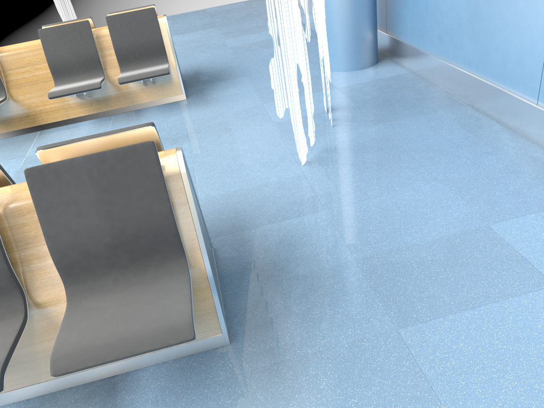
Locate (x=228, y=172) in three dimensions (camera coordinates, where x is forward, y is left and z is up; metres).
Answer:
(3.42, 0.31, 0.23)

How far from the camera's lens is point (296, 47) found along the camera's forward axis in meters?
3.00

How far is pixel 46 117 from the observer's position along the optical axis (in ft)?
15.7

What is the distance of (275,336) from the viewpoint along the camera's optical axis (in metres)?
2.06

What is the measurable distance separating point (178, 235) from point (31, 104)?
12.1ft

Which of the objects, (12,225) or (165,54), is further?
(165,54)

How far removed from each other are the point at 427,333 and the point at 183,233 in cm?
109

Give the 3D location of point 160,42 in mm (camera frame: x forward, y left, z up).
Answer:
(4734, 1118, 1626)

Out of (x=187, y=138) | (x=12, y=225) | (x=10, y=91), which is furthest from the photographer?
(x=10, y=91)

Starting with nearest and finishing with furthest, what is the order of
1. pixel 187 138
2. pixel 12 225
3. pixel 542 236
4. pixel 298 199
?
1. pixel 12 225
2. pixel 542 236
3. pixel 298 199
4. pixel 187 138

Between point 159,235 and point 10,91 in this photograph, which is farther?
point 10,91

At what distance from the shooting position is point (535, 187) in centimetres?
270

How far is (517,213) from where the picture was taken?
2531 mm

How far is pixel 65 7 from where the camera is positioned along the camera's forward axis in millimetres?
5492

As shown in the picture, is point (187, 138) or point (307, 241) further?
point (187, 138)

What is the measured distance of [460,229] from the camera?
248 centimetres

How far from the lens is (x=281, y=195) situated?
304 cm

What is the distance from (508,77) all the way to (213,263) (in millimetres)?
2441

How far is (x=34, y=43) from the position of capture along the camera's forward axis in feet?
15.3

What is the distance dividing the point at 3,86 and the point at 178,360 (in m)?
3.89

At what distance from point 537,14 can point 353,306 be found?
7.13 ft

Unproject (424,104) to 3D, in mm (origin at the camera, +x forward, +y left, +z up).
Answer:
(3906, -1266, 822)

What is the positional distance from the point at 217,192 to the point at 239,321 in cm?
122
